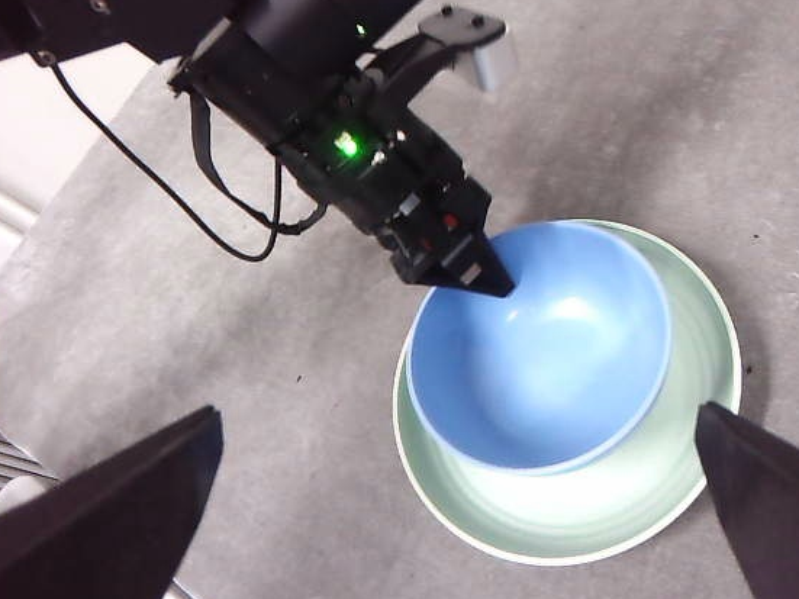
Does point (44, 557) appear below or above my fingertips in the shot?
Below
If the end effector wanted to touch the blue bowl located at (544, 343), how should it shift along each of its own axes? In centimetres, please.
Right: 4.8 cm, down: 10.3 cm, forward: 22.9 cm
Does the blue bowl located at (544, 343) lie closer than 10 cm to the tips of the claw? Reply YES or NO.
NO
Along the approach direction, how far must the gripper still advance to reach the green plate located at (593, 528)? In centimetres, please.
16.2 cm
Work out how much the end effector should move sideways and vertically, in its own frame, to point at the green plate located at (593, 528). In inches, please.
Right: 2.7 in, down: 6.9 in
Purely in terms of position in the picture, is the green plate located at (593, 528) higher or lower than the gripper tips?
Lower
